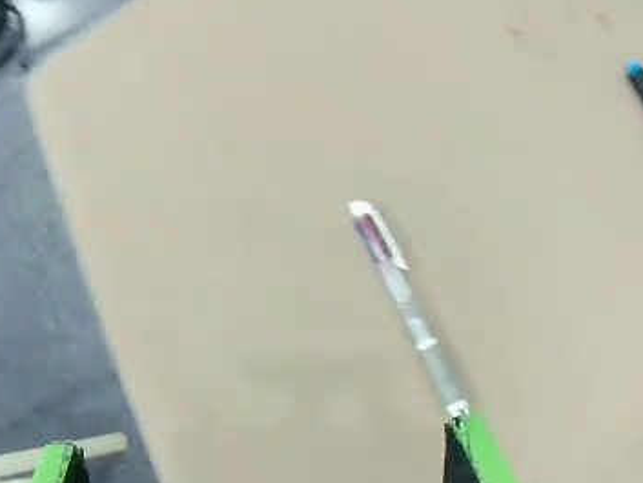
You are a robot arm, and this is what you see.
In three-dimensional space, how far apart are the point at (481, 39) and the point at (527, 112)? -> 5.3 centimetres
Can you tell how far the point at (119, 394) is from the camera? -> 137.8 centimetres
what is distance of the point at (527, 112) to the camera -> 37.0 centimetres
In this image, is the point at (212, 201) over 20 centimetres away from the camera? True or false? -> true
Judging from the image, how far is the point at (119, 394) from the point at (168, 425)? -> 106.6 centimetres
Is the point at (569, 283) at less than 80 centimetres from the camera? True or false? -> true
